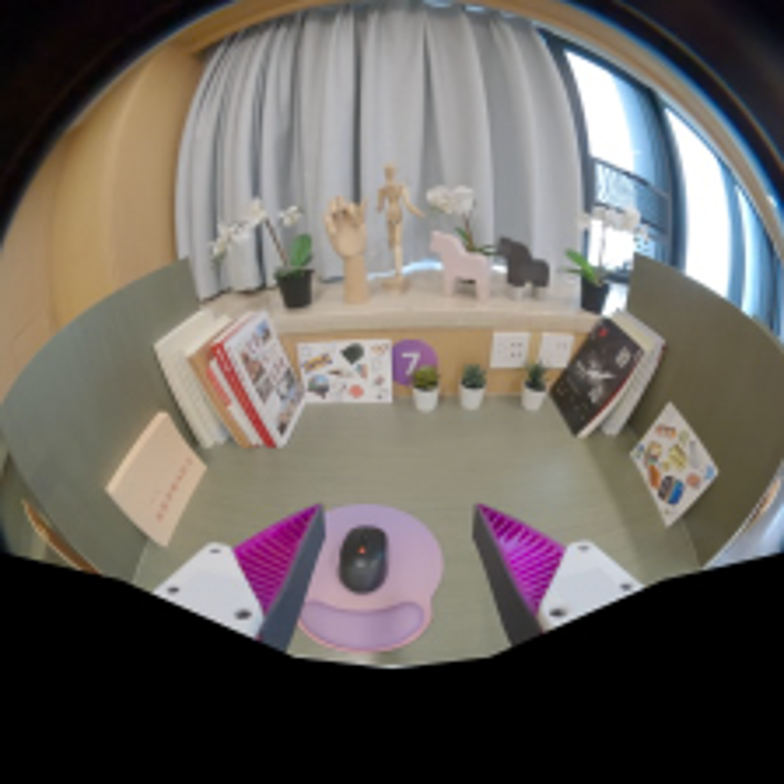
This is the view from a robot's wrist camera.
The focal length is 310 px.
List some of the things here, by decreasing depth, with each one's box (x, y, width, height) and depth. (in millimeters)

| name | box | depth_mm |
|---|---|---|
| sticker sheet | [298, 340, 94, 62] | 689 |
| small potted plant | [458, 364, 28, 46] | 667 |
| small potted plant | [413, 364, 25, 49] | 662 |
| pink horse figurine | [430, 231, 60, 70] | 638 |
| wooden mannequin figure | [378, 164, 46, 126] | 637 |
| small potted plant | [522, 360, 24, 50] | 635 |
| black horse figurine | [497, 238, 53, 49] | 634 |
| white potted orchid | [427, 186, 70, 70] | 623 |
| white potted orchid | [567, 206, 81, 109] | 584 |
| book | [220, 312, 84, 136] | 582 |
| wooden hand model | [322, 196, 49, 108] | 573 |
| book | [550, 318, 94, 120] | 562 |
| book | [186, 315, 66, 133] | 490 |
| book | [154, 312, 66, 136] | 473 |
| book | [602, 312, 63, 122] | 442 |
| book | [105, 413, 101, 133] | 418 |
| black computer mouse | [340, 525, 48, 70] | 358 |
| purple mouse pad | [301, 504, 143, 147] | 309 |

